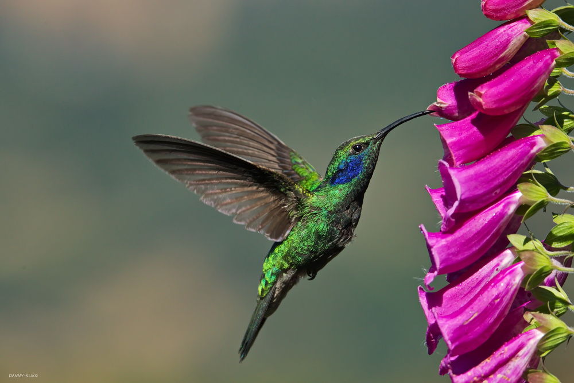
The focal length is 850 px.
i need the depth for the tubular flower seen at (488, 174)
about 29.6 cm
